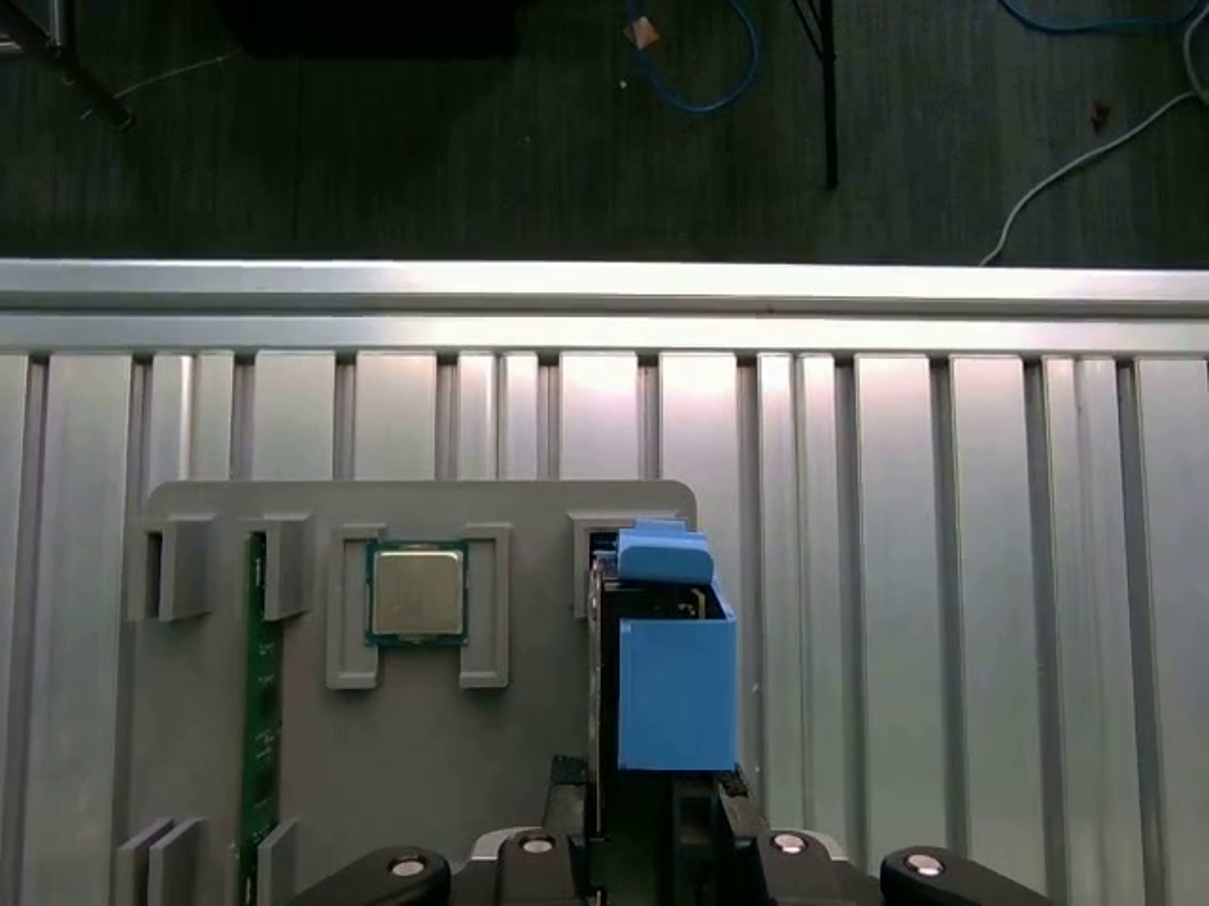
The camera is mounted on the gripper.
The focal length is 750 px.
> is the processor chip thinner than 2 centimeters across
No
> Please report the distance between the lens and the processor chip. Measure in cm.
26.5 centimeters
